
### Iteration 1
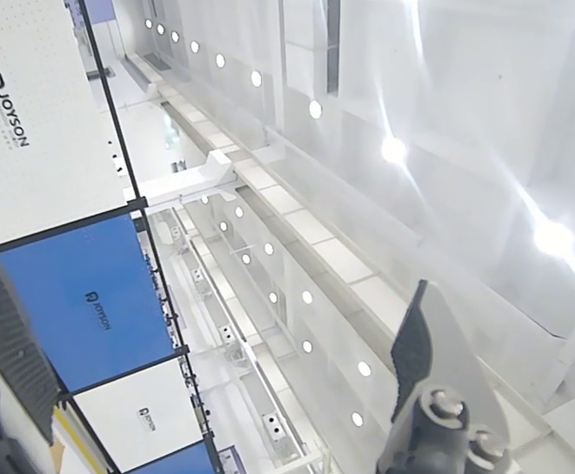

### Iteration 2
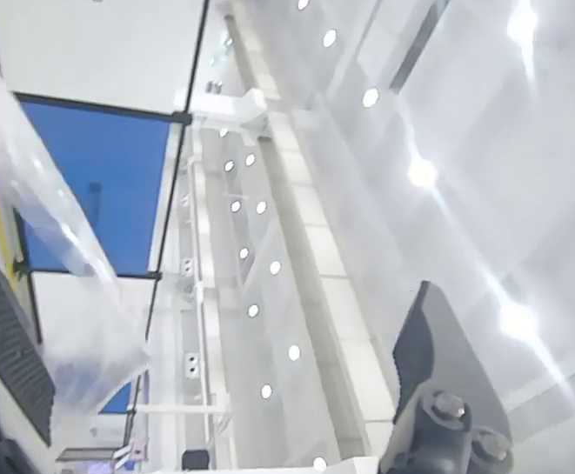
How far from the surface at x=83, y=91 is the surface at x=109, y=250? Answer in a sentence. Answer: That's roughly 129cm.
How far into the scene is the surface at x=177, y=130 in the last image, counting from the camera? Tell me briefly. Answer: Estimated at 251cm.
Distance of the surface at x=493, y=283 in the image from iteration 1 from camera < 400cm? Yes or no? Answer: No
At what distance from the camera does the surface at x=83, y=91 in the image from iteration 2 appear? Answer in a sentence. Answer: It's roughly 221cm from the lens.
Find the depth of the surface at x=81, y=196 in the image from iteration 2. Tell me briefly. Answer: Maybe 267cm.
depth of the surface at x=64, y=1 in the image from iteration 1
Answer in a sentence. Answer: The surface at x=64, y=1 in the image from iteration 1 sits about 191cm away.
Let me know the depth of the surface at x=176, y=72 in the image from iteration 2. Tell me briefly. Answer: Looks like 227cm.
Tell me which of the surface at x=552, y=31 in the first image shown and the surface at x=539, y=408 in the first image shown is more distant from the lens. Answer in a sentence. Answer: The surface at x=539, y=408 in the first image shown is the more distant one.
